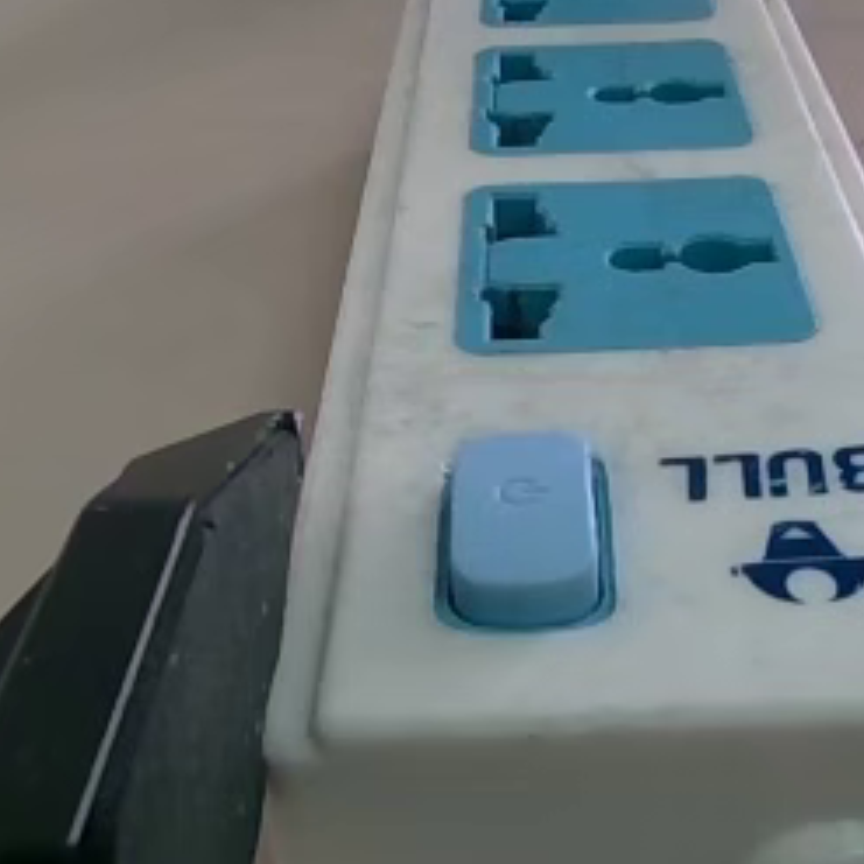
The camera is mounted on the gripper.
[request] Taking the blue printed logo as the fixed target, in which direction, right or left, must the blue switch travel within the frame?
Options: left | right
[reply] right
[request] In the wrist camera image, does the blue printed logo need to be moved right or left to be at the power strip?
Options: right | left
[reply] left
[request] Is the blue switch too broad to fit between fingers with a 2.7 cm opening?
Options: No | Yes
[reply] No
